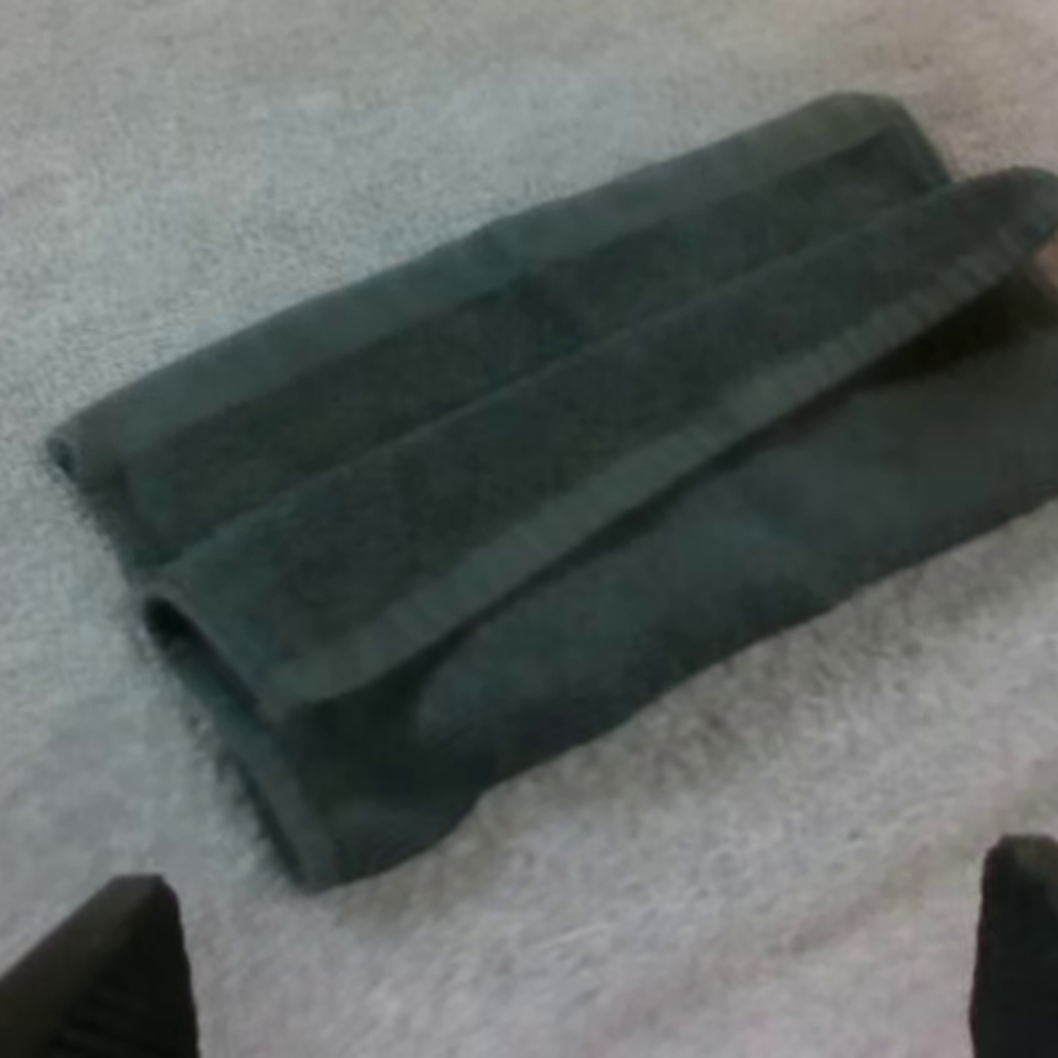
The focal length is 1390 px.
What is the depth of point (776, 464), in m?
0.363
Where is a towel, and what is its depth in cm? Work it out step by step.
Location: (464, 505)
Endpoints: (512, 217), (751, 642)
Size in pixels = √((751 - 512)² + (642 - 217)²) = 488 px
True size ≈ 12.8 cm
Distance = focal length × true size / size in pixels = 1390 × 12.8 / 488 = 36.5 cm
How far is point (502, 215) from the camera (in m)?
0.368
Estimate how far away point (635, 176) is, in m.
0.383
